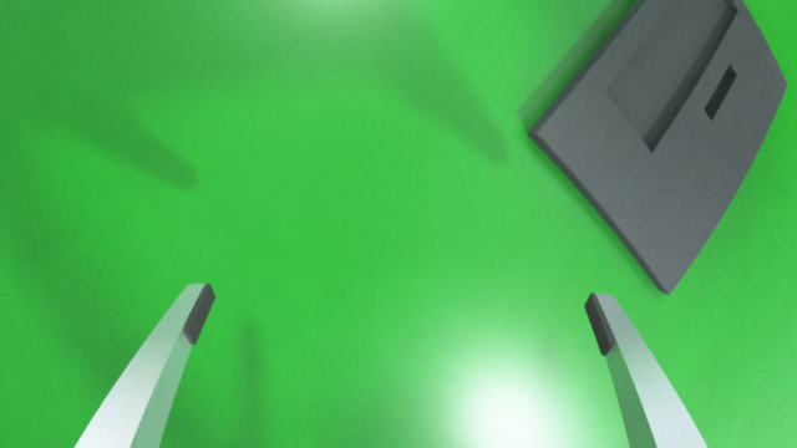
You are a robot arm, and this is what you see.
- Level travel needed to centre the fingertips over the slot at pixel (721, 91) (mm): 154
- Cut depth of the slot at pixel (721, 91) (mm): 6
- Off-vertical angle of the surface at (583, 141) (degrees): 90
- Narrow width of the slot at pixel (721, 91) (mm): 7
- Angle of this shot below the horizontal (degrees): 78
